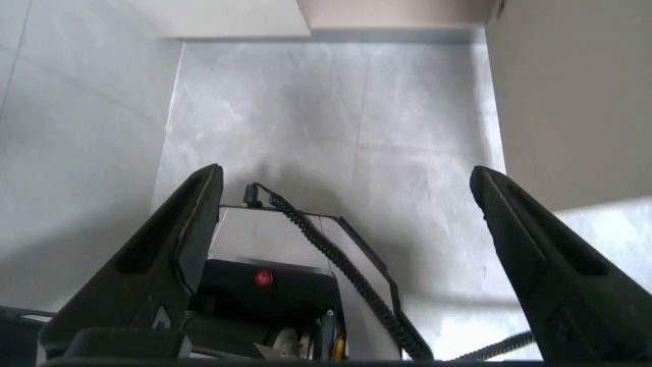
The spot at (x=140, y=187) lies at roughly 34.8 in from the camera.
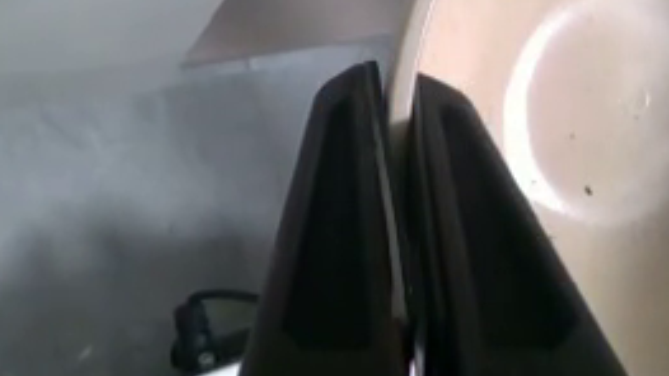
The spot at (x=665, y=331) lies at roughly 7.0 in from the camera.
